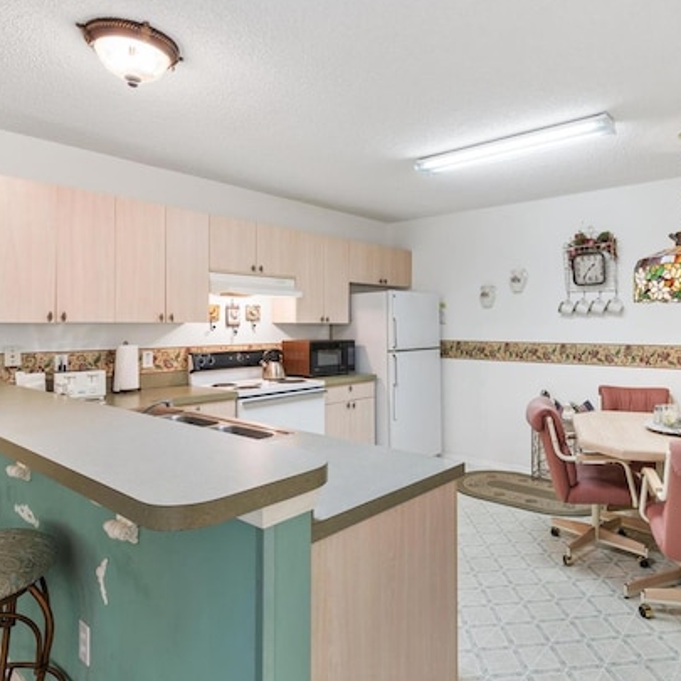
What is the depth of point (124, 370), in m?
3.525
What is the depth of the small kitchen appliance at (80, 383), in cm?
321.9
